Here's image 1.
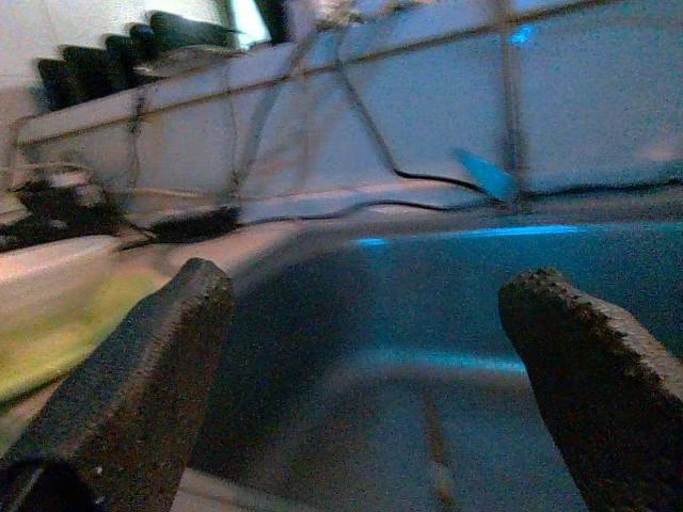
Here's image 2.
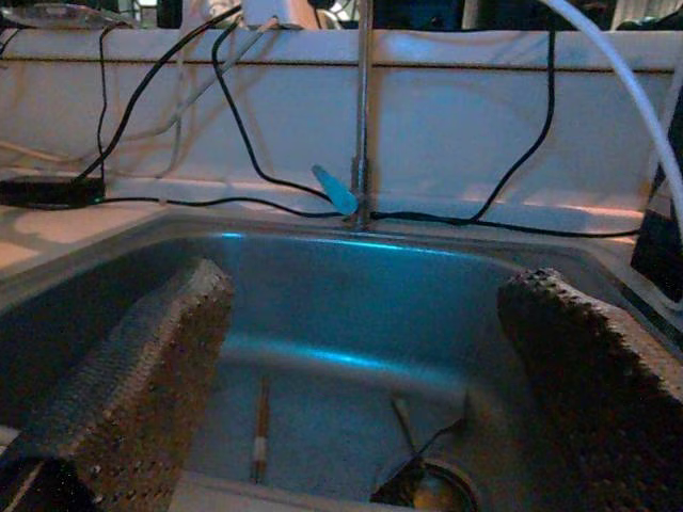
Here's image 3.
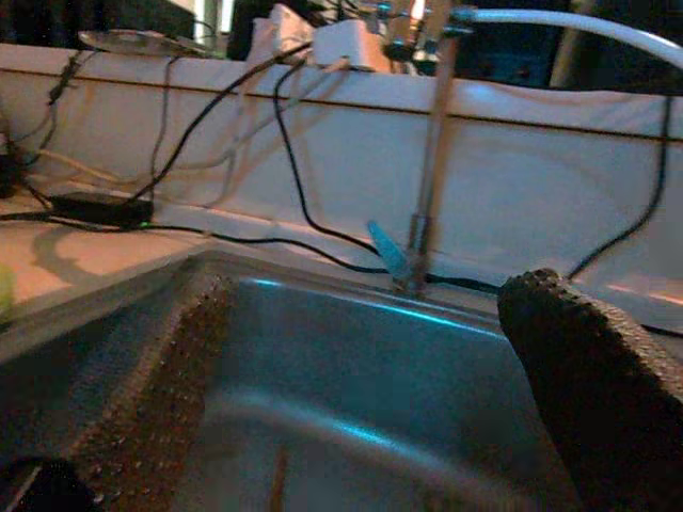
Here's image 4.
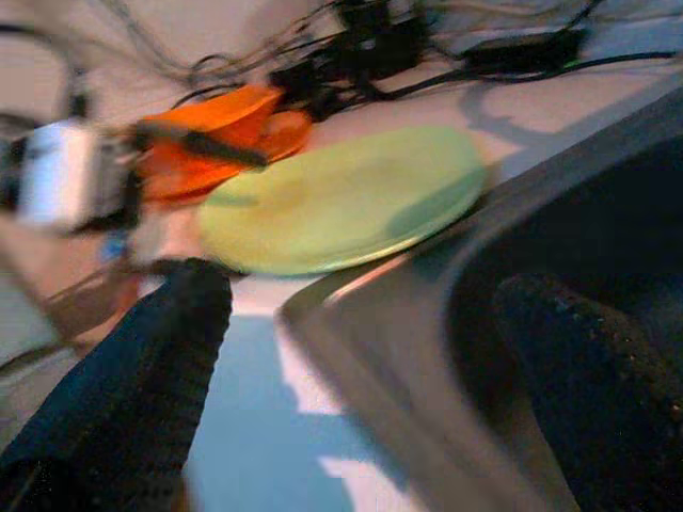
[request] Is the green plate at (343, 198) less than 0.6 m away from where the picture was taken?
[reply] yep
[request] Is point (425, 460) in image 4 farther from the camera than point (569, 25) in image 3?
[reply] nope
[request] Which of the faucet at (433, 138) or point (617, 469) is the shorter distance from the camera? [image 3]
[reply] point (617, 469)
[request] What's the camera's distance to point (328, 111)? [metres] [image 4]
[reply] 0.580
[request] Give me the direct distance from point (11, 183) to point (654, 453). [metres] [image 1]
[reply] 1.011
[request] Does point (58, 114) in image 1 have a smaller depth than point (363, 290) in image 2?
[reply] nope
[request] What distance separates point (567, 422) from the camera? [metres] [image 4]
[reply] 0.074
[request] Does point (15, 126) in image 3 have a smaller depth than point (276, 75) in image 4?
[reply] nope
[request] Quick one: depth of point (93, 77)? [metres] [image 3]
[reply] 0.615
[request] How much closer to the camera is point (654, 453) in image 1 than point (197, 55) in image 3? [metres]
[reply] 0.515
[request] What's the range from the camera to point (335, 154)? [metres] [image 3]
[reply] 0.516
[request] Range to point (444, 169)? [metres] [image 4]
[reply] 0.332
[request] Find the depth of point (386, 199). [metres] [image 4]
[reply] 0.318
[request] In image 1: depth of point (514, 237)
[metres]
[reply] 0.441
